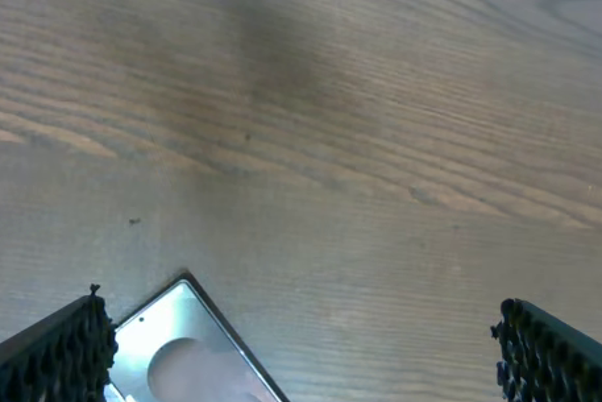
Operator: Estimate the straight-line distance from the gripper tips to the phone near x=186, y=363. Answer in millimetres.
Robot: About 247mm.
